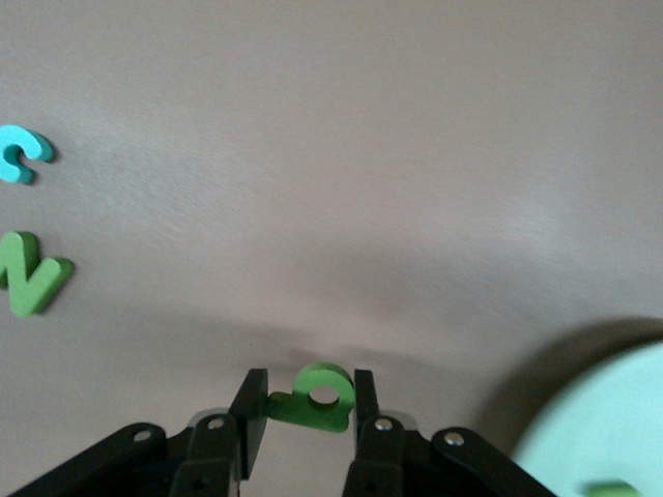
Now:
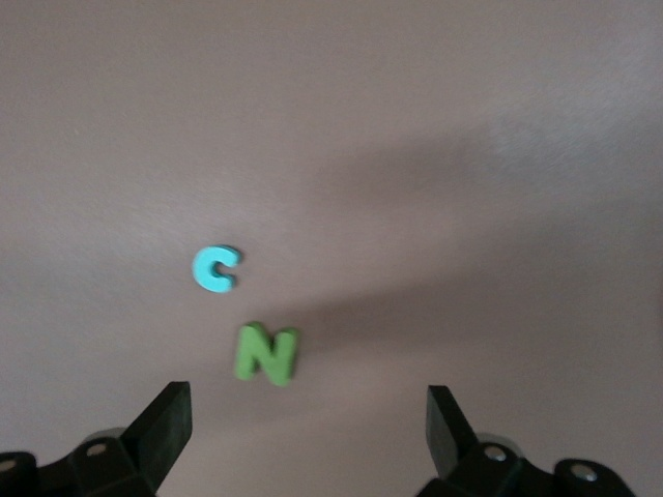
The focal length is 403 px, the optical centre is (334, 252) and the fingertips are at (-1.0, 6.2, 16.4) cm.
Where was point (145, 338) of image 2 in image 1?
out of view
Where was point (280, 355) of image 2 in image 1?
[34, 283]
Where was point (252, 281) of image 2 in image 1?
[52, 188]
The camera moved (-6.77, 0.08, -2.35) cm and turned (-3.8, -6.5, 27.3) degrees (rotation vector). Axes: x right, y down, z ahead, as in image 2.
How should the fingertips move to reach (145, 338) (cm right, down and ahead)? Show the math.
Same point in image 1: out of view, so can't triangulate
Estimated depth ≈ 23.0 cm
Right of the camera = (x − centre x) × depth ÷ focal length = (145 − 334) × 23.0 ÷ 403 = -10.8 cm
Down from the camera = (y − centre y) × depth ÷ focal length = (338 − 252) × 23.0 ÷ 403 = 4.9 cm
Offset = (right, down, depth) − fingertips = (-10.8, 4.9, 23.0) − (-1.0, 6.2, 16.4) = (-9.8, -1.3, 6.6) cm
Is that point where the fingertips would close? no
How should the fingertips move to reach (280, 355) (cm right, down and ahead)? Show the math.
Same point in image 1: (34, 283)
Lens distortion: small
Without the rotation = (34, 283) rotated by (3.8, 6.5, -27.3) degrees = (138, 369)
Parallax in x = 138 − 280 = -142 px
Pixels from centre = 138 − 334 = -196 px
Depth = (focal length × move right − pixels from centre × move ahead) ÷ parallax = (403 × (-6.77) − (-196) × (-2.35)) ÷ (-142) = (-2728.31 − 460.6) ÷ (-142) = -3188.91 ÷ (-142) = 22.5 cm
Right of the camera = (x − centre x) × depth ÷ focal length = (280 − 334) × 22.5 ÷ 403 = -3.0 cm
Down from the camera = (y − centre y) × depth ÷ focal length = (355 − 252) × 22.5 ÷ 403 = 5.8 cm
Offset = (right, down, depth) − fingertips = (-3.0, 5.8, 22.5) − (-1.0, 6.2, 16.4) = (-2.0, -0.4, 6.1) cm
Is that point where the fingertips would close? no
